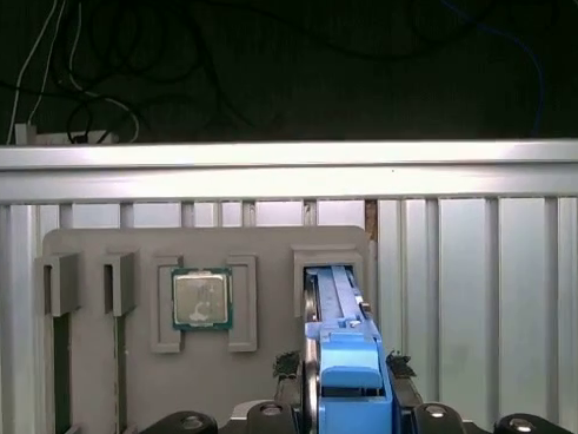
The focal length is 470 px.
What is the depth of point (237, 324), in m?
0.29
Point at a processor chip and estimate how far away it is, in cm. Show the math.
Position in the image: (201, 291)
Opposite edges: (201, 269), (201, 328)
Size in the image = 328 − 269 = 59 px
Actual size ≈ 3.6 cm
Distance from the camera = focal length × actual size ÷ size in the image = 470 × 3.6 ÷ 59 = 28.7 cm
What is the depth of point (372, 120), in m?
1.13
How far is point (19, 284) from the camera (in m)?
0.30
